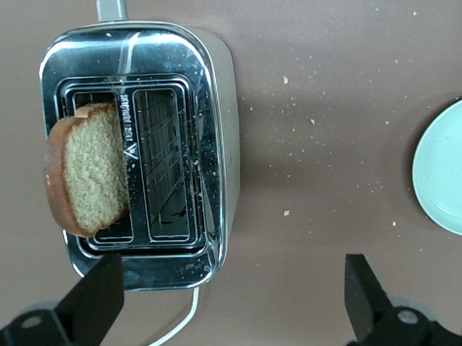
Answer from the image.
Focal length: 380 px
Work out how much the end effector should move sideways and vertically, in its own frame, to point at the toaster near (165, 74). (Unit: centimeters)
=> It's 6.6 cm left and 8.7 cm up in the gripper's frame.
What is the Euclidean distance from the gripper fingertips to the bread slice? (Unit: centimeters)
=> About 19.1 cm straight-line.
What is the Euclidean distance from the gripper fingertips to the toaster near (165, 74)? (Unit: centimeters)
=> About 18.7 cm straight-line.
